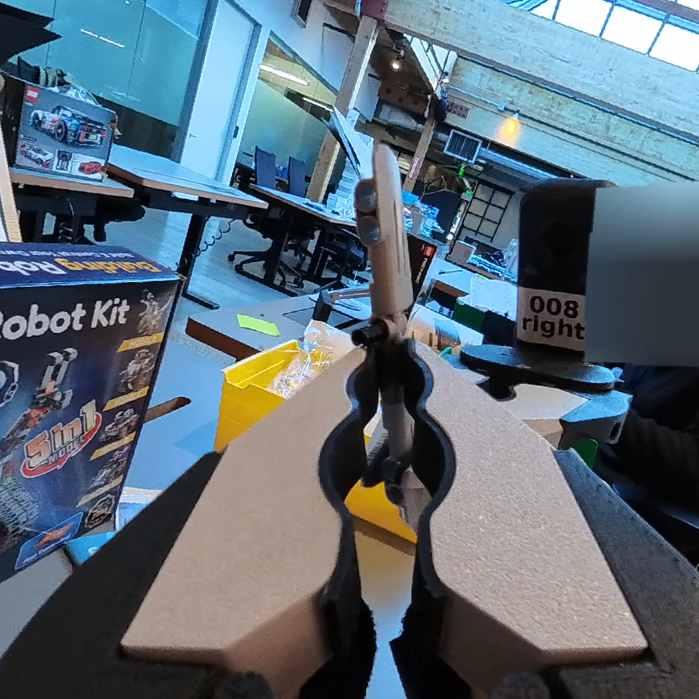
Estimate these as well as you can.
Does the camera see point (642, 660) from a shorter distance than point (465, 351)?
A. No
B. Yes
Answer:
B
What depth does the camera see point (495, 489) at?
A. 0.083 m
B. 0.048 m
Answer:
A
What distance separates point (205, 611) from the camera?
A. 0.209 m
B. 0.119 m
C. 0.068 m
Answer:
C
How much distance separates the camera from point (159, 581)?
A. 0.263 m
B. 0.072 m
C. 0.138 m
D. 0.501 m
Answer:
B
